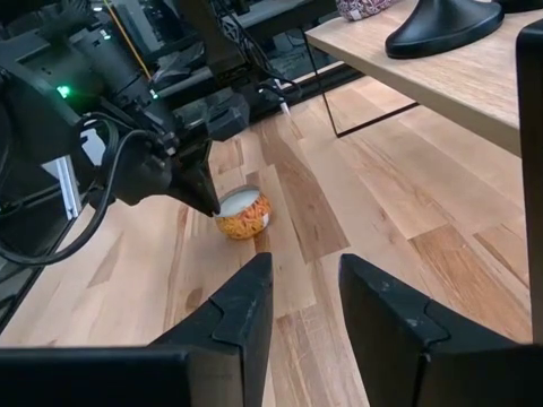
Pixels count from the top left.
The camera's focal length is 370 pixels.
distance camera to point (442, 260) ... 27.8 centimeters
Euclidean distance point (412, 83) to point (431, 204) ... 17.2 centimeters
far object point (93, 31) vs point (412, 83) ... point (93, 31)
